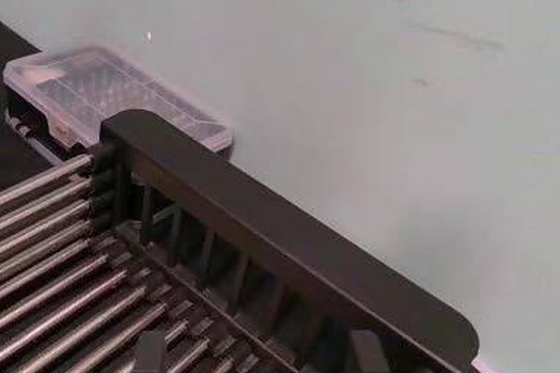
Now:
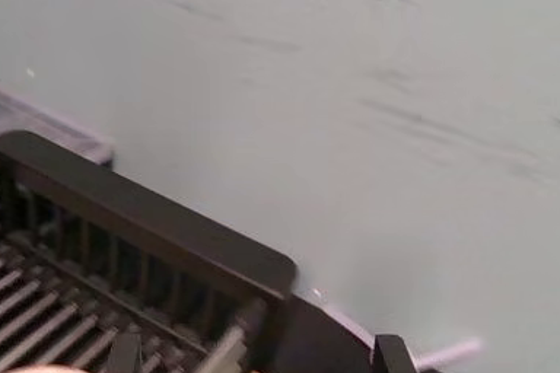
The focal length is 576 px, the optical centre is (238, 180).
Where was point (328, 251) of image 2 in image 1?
[490, 295]
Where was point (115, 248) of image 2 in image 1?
[242, 267]
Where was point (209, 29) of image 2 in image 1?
[380, 11]
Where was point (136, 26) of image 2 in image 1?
out of view
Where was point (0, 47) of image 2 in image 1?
[118, 4]
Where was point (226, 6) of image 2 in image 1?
out of view
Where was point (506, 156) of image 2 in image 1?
out of view
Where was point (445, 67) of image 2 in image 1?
out of view
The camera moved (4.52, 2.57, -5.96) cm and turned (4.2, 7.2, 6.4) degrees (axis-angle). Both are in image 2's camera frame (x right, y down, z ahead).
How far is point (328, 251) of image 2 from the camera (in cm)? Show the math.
Match in image 1: (490, 295)
Lens distortion: small
Without the rotation = (490, 295) rotated by (-4.2, -7.2, -6.4) degrees = (424, 309)
Disparity in x = 424 - 328 = 96 px
Pixels from centre = 424 - 238 = 186 px
Depth = (focal length * move right - pixels from centre * move ahead) / disparity = (576 * 4.52 - 186 * (-5.96)) / 96 = (2603.52 - (-1108.56)) / 96 = 3712.08 / 96 = 38.7 cm
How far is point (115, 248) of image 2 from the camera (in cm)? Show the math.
Match in image 1: (242, 267)
Lens distortion: small
Without the rotation = (242, 267) rotated by (-4.2, -7.2, -6.4) degrees = (181, 314)
Disparity in x = 181 - 115 = 66 px
Pixels from centre = 181 - 238 = -57 px
Depth = (focal length * move right - pixels from centre * move ahead) / disparity = (576 * 4.52 - (-57) * (-5.96)) / 66 = (2603.52 - 339.72) / 66 = 2263.8 / 66 = 34.3 cm
